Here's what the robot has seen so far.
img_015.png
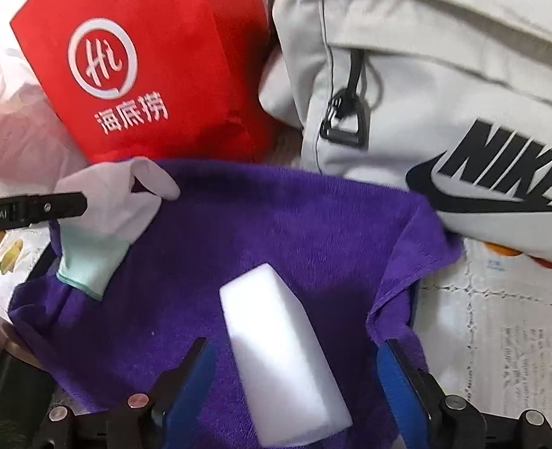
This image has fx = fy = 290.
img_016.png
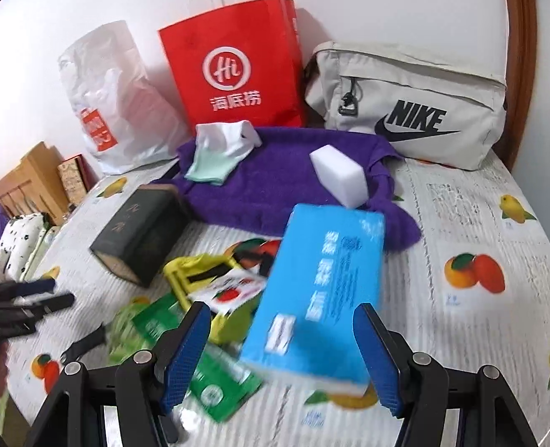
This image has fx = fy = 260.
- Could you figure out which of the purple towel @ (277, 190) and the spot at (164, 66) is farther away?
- The spot at (164, 66).
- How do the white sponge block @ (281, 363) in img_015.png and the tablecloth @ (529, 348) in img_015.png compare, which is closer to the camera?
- The white sponge block.
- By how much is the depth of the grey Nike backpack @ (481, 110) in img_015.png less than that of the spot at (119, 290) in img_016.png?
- 6.1 inches.
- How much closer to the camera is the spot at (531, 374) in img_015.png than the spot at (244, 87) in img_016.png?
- 11.7 inches.
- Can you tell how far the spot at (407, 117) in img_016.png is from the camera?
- 13.0 inches.
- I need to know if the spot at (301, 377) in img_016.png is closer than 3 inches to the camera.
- Nope.
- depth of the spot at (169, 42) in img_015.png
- 7.3 inches.
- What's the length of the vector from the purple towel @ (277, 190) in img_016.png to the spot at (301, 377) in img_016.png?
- 10.3 inches.
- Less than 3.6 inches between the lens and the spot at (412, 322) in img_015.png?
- Nope.
